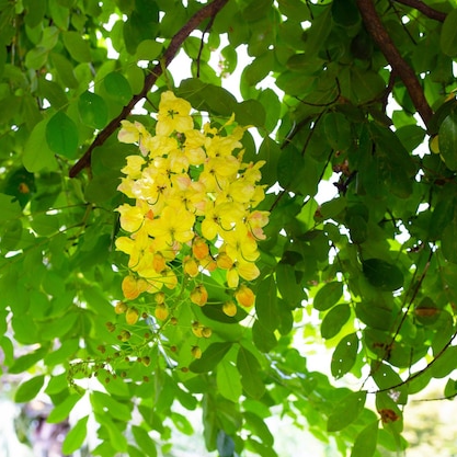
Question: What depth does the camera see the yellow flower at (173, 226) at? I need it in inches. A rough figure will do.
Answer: 36in from the camera.

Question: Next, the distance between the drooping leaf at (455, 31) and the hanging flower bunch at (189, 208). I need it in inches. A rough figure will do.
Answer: I get 16in.

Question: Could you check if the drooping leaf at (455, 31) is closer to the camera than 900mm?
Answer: no

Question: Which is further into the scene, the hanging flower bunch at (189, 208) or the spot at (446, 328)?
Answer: The spot at (446, 328), it's more distant.

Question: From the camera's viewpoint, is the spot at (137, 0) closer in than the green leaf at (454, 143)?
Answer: no

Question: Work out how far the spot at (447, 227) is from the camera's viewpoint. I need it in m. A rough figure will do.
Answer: About 1.09m.

